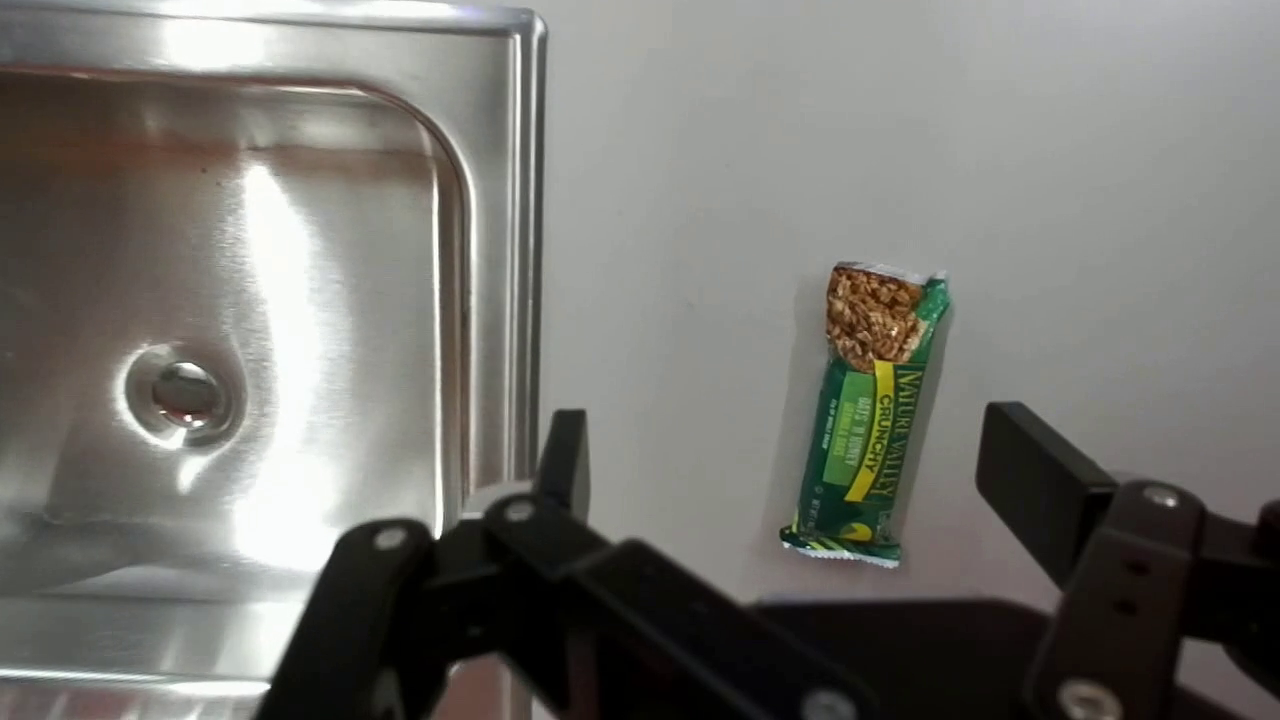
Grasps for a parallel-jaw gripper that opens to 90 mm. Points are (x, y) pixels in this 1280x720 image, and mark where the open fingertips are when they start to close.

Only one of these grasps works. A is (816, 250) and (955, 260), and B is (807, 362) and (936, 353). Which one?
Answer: B

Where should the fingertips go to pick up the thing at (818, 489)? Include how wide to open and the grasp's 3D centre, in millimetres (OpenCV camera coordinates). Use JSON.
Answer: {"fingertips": [[791, 408], [922, 421]], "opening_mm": 62, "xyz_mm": [98, 30, 339]}

